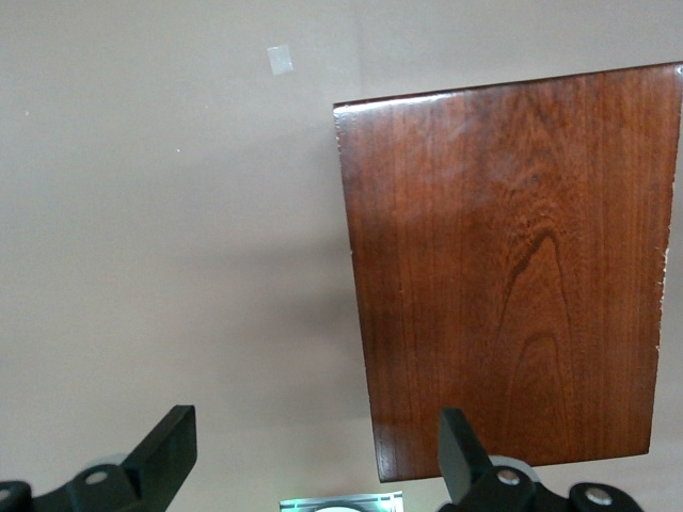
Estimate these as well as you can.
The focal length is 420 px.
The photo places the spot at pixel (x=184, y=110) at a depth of 50.0 centimetres.
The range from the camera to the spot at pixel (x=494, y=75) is 49.0 centimetres.
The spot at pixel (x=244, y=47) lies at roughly 48.1 centimetres from the camera.
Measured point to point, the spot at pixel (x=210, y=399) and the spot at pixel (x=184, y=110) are 40.1 centimetres apart.
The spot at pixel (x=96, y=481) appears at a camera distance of 10.7 centimetres.
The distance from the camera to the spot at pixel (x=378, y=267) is 33.2 centimetres.
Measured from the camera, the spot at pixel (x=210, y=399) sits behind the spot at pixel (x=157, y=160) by 9.0 centimetres.
